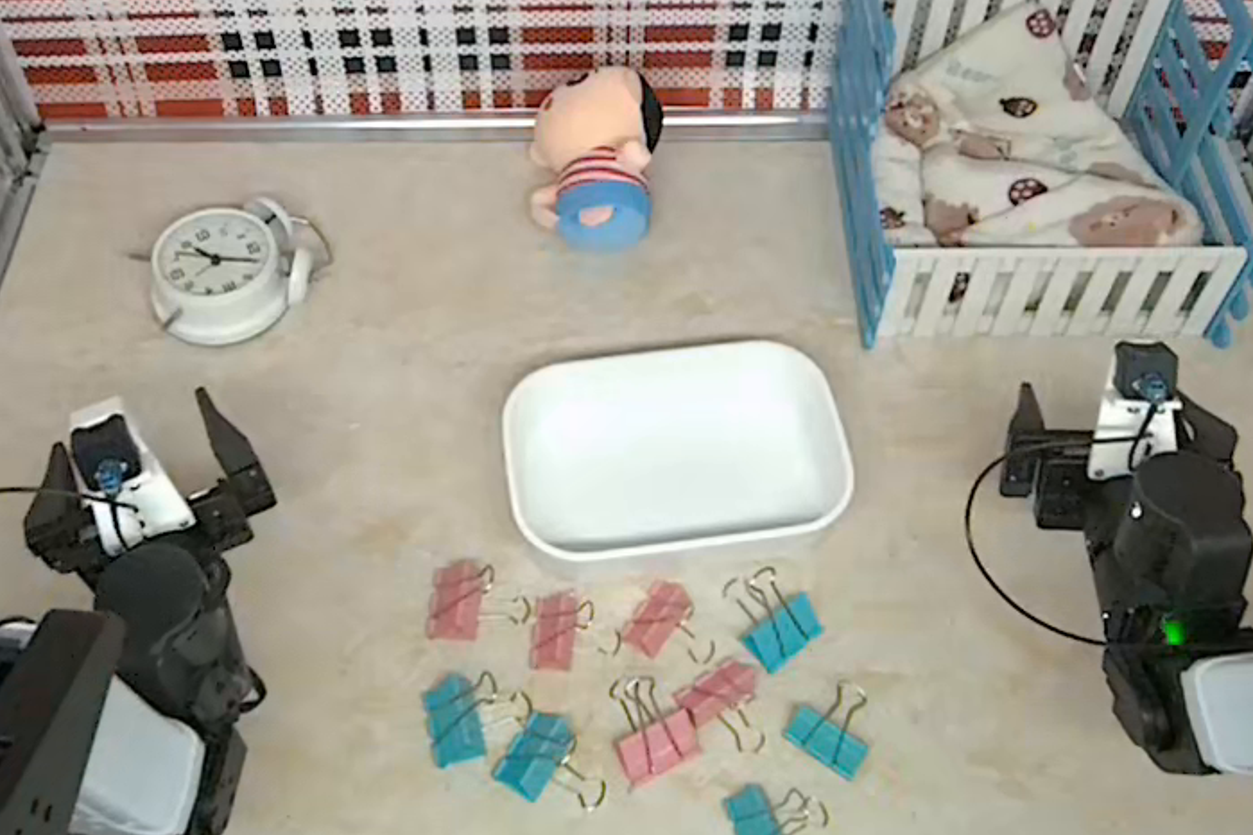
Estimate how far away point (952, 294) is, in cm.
104.5
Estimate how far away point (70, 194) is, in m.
1.202
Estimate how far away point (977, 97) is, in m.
1.169
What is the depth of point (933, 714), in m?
0.886
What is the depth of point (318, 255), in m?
1.110
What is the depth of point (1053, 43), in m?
1.146
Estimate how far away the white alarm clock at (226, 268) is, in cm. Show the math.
Opposite edges: (165, 330), (288, 207)
True size ≈ 14.3 cm
Size in the image = √((288 − 165)² + (330 − 207)²) = 174 px
Focal length ≈ 1310 px
Depth = focal length × true size / size in the image = 1310 × 14.3 / 174 = 107.7 cm
